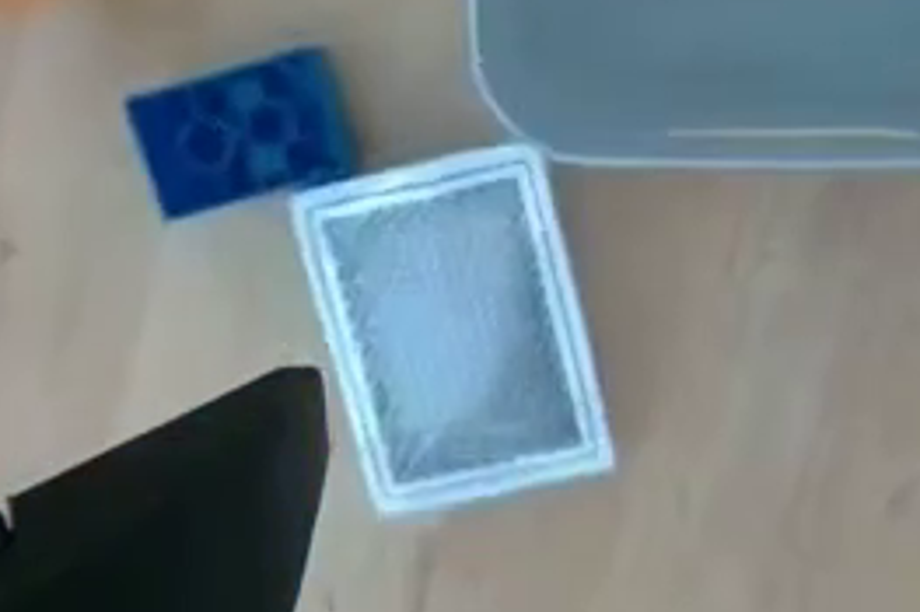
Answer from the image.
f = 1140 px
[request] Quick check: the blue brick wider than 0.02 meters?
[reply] yes
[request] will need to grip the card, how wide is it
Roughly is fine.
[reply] 0.07 meters
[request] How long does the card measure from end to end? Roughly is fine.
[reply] 0.10 meters
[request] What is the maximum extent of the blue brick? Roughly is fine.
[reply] 0.05 meters
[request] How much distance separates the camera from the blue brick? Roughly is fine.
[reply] 0.28 meters
